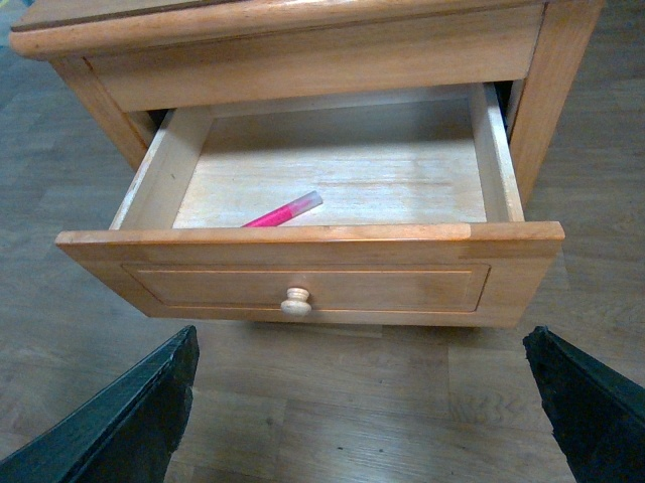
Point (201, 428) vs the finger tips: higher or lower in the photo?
Lower.
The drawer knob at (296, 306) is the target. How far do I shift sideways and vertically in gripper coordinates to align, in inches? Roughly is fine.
Left 1in, down 5in.
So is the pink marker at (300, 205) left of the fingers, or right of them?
Left.
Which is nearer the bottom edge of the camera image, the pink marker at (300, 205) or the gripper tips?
The gripper tips.
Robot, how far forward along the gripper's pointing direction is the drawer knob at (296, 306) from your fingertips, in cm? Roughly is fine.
18cm.
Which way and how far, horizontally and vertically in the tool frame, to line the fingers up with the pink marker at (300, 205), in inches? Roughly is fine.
Left 1in, down 4in.
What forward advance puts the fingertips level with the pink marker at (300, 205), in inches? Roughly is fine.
12in.
